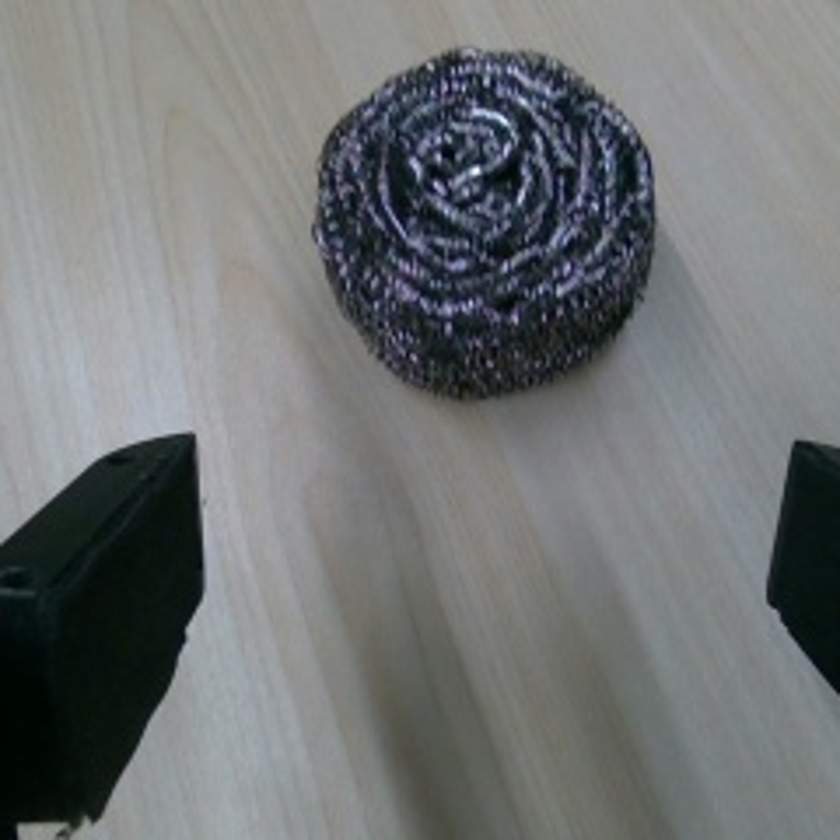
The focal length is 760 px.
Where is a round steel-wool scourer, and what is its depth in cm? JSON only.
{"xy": [488, 187], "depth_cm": 12.4}
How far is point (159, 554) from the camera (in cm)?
8.4
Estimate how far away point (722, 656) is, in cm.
13.4
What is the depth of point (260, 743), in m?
0.14
